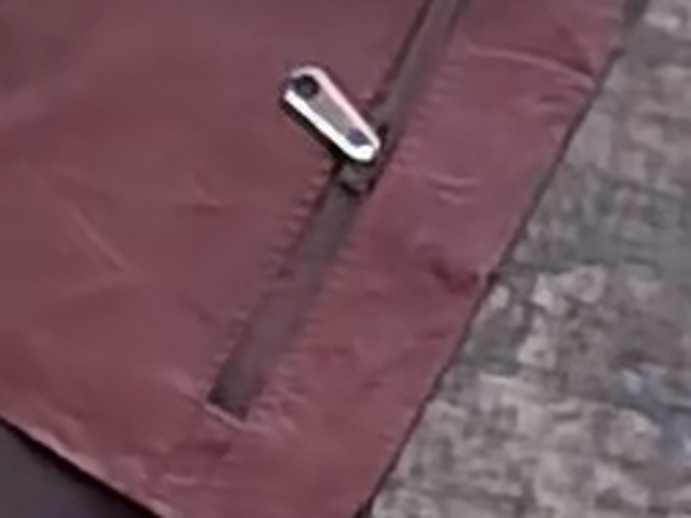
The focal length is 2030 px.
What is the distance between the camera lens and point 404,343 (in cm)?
53.6

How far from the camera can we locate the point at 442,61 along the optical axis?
0.541m

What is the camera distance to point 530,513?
53.3 cm

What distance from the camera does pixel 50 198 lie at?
545 mm

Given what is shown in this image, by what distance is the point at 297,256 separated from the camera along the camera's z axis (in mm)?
538

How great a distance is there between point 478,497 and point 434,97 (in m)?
0.106

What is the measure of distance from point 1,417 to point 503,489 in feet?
0.442

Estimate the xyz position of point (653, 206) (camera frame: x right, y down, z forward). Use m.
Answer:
(0.080, -0.014, 0.540)

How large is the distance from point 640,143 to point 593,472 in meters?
0.088

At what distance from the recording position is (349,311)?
0.537 m

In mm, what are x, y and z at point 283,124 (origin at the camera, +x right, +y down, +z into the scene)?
(-17, -36, 541)

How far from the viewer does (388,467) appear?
53.4 centimetres

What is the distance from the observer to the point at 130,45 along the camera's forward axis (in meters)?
0.547

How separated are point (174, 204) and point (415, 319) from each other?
71 mm

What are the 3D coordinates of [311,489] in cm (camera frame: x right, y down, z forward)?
(-0.9, 6.1, 53.3)

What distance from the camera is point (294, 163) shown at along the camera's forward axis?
54.0 cm

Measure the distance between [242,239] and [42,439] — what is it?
7.6 cm

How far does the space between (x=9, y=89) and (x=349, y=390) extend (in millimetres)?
124
